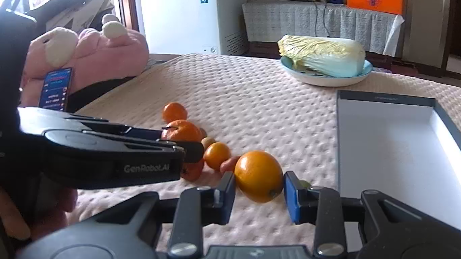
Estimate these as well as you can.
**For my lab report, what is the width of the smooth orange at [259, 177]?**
Approx. 1.1 in

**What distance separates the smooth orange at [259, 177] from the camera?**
Approx. 5.4 in

